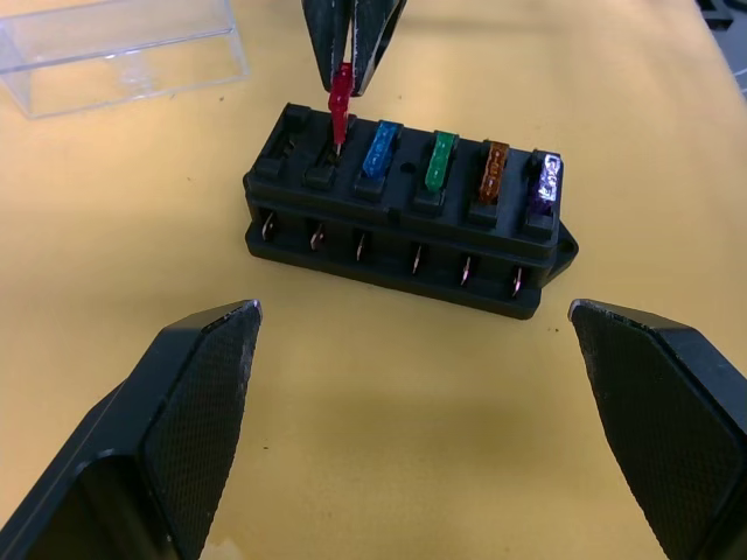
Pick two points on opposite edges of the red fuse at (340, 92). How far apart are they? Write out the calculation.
Real size ≈ 2.5 cm
Opposite edges: (334, 144), (344, 62)
Size in pixels = sqrt((344 - 334)^2 + (144 - 62)^2) = 83 px
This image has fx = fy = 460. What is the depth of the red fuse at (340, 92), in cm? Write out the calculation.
Depth = focal length * real size / size in pixels = 460 * 2.5 / 83 = 13.9 cm
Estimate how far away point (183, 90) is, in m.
0.21
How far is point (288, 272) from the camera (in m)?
0.16
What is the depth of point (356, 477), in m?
0.12
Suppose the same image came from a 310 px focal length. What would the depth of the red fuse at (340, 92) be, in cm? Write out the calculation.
Depth = focal length * real size / size in pixels = 310 * 2.5 / 83 = 9.3 cm
